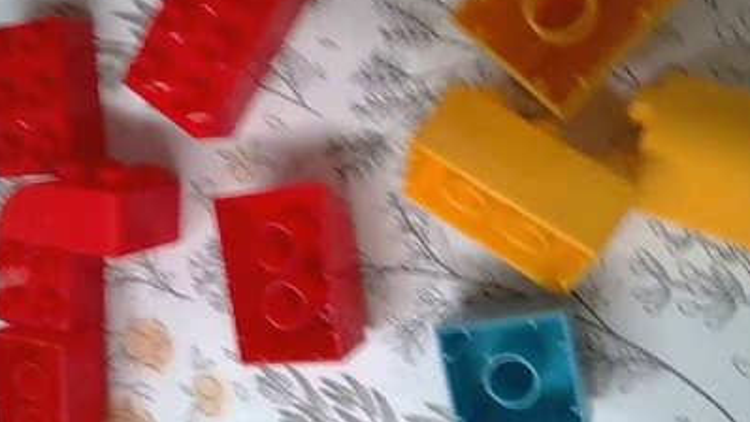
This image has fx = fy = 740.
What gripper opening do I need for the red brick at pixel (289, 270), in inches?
1.5 in or so.
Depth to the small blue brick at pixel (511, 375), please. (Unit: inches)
The camera is 7.0 in from the small blue brick at pixel (511, 375).
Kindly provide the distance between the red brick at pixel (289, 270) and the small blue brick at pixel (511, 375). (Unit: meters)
Straight line: 0.062 m.
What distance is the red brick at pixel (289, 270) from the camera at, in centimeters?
Somewhere near 19.5 cm.
